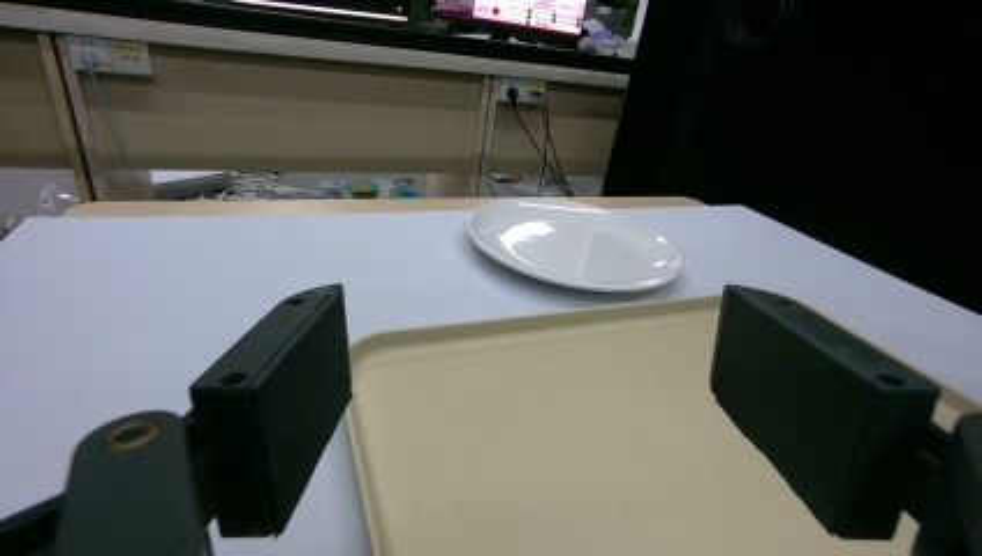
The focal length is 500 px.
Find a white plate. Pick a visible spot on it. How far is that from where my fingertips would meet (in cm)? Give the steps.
Where the fingertips would meet: at (533, 311), depth ≈ 11.4 cm
White plate: at (573, 244), depth ≈ 49.4 cm
Forward = object depth - fingertip depth = 49.4 - 11.4 = 38.0 cm
Right of the fingertips ≈ 7.1 cm
Down from the fingertips ≈ -4.1 cm
Distance = √(forward² + right² + down²) = √(38.0² + 7.1² + (-4.1)²) = 38.9 cm
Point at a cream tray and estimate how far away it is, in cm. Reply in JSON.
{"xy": [383, 348], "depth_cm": 30.6}
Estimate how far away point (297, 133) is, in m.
1.42
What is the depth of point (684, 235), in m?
0.57
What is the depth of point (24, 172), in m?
1.26
